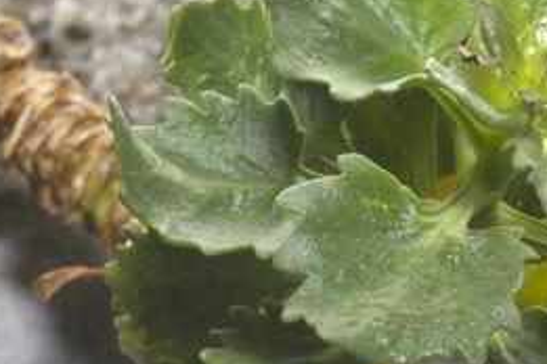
As the crow flies, the green leaf at [397, 270] to the dried papery stem sheath at [11, 93] is 0.096 m.
Measured from the camera, the closer of the green leaf at [397, 270] and the dried papery stem sheath at [11, 93] is the green leaf.
